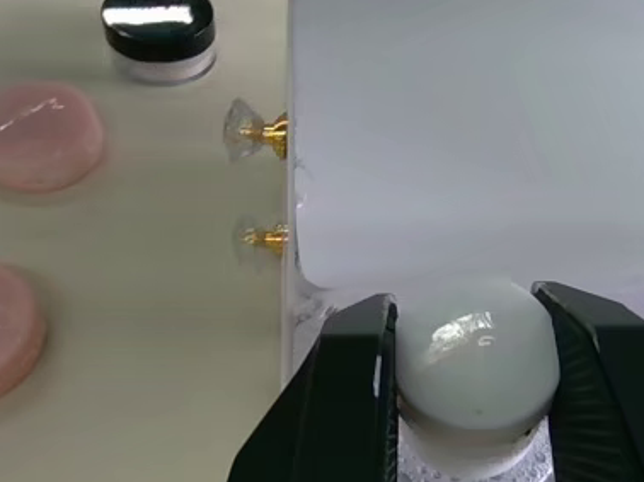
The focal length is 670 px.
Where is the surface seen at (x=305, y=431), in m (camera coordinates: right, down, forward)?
(-0.002, 0.019, 0.067)

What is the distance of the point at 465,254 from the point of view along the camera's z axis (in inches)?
5.47

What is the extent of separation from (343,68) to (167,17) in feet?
0.630

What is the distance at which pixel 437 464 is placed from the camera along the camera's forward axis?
9.4 centimetres

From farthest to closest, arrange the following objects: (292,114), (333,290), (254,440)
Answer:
(292,114) > (333,290) > (254,440)

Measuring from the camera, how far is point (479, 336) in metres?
0.085

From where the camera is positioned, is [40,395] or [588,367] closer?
[588,367]

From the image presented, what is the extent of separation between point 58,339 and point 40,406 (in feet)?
0.086

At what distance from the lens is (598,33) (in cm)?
19.7

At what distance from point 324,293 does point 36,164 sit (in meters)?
0.209

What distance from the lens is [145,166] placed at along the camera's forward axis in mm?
313

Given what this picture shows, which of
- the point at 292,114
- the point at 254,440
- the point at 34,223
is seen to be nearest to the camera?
the point at 254,440

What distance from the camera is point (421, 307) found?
90 mm

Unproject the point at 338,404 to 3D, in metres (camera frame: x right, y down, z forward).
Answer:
(0.002, 0.017, 0.070)

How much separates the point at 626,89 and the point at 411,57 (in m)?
0.061

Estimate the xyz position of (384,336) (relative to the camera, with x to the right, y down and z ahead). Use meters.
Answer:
(0.008, 0.012, 0.081)

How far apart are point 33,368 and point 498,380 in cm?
21.0

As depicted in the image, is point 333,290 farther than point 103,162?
No

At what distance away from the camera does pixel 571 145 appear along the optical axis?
163 millimetres

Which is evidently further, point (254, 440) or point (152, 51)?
point (152, 51)

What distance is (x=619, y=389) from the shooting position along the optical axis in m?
0.066

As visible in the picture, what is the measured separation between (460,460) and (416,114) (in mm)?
99

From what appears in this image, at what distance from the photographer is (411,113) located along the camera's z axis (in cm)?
16.7
